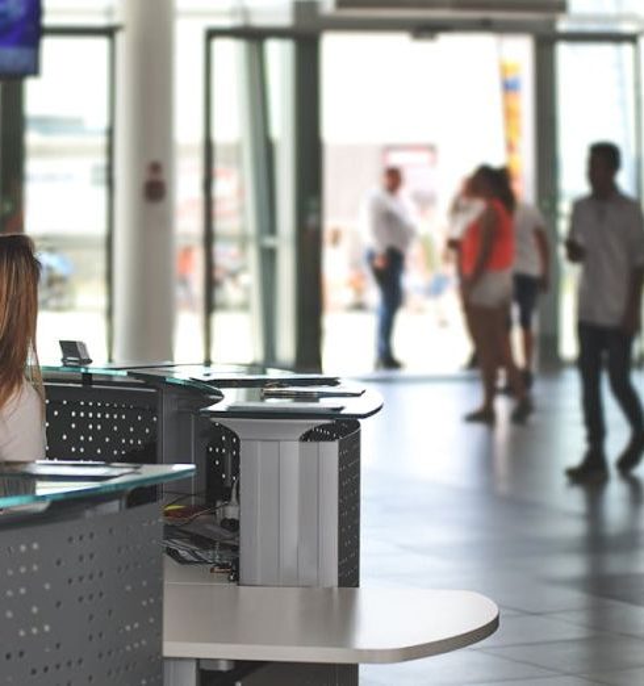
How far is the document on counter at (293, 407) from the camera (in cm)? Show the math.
Edge pixels: (226, 407), (345, 406)
Physical size ~ 29.4 cm
Apparent size = sqrt((345 - 226)**2 + (407 - 406)**2) = 119 px
Focal length ~ 2000 px
Distance = focal length * physical size / apparent size = 2000 * 29.4 / 119 = 494.1 cm
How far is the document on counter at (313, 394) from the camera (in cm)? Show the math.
Edge pixels: (262, 394), (364, 392)
Physical size ~ 27.7 cm
Apparent size = sqrt((364 - 262)**2 + (394 - 392)**2) = 102 px
Distance = focal length * physical size / apparent size = 2000 * 27.7 / 102 = 543.1 cm
